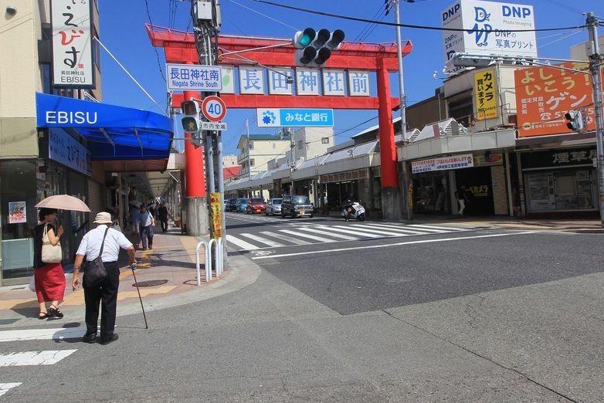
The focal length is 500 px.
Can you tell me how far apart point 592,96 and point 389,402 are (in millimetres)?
25064

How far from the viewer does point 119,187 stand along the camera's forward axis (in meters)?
28.8

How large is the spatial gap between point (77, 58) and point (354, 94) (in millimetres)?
17845

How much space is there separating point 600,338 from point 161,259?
1232 cm

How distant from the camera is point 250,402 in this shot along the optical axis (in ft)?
14.1

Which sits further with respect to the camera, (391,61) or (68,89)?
(391,61)

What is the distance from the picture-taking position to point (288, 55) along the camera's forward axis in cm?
2606

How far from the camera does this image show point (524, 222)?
24.4m

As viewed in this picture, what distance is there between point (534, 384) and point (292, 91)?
22473mm

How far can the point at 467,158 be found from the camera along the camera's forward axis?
26394 millimetres

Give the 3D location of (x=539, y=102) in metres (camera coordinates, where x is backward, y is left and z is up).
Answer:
(-25.33, -11.87, 5.00)

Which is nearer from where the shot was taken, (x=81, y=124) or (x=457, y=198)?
(x=81, y=124)

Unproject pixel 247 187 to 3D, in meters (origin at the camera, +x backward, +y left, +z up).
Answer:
(-71.51, 7.85, 2.01)

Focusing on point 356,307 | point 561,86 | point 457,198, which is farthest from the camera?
point 457,198

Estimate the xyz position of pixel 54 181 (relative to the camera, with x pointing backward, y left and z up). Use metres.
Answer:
(-12.59, 6.33, 0.51)

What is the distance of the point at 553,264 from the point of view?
10.9 meters

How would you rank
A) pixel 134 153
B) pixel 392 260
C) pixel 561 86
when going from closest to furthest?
1. pixel 392 260
2. pixel 134 153
3. pixel 561 86

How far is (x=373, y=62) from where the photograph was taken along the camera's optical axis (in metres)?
27.8

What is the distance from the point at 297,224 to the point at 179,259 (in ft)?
51.3

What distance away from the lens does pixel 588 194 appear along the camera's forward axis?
85.0 ft

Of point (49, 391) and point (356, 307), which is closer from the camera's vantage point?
point (49, 391)

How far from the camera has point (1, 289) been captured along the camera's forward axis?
10.7 meters

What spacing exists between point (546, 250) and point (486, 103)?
17.1m
